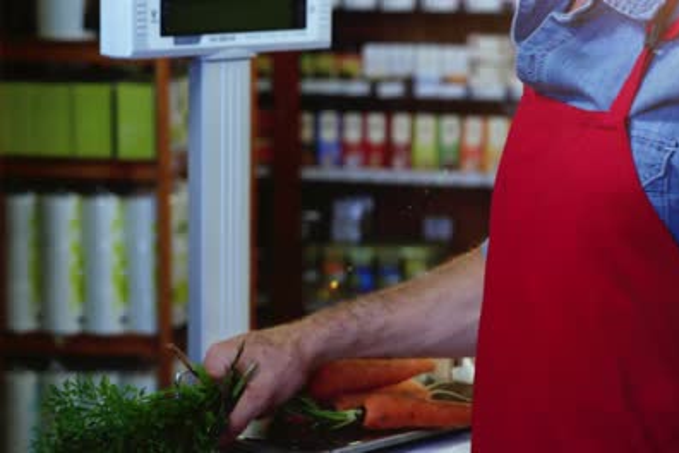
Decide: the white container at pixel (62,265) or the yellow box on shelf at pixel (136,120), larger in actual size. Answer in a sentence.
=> Of the white container at pixel (62,265) and the yellow box on shelf at pixel (136,120), the object with the longer maximum extent is the white container.
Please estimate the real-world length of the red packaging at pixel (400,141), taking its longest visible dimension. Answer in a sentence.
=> The estimate for the length of the red packaging at pixel (400,141) is 0.12 metres.
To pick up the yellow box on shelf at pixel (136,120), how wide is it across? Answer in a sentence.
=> Width-wise, the yellow box on shelf at pixel (136,120) comes in at 0.07 metres.
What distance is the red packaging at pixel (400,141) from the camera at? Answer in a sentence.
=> The distance from the camera to the red packaging at pixel (400,141) is 4.43 metres.
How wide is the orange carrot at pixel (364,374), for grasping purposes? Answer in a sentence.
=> For the orange carrot at pixel (364,374), the width is 0.03 metres.
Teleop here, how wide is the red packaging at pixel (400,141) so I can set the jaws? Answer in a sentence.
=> The span of the red packaging at pixel (400,141) from edge to edge is 0.04 metres.
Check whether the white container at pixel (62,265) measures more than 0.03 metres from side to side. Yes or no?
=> yes
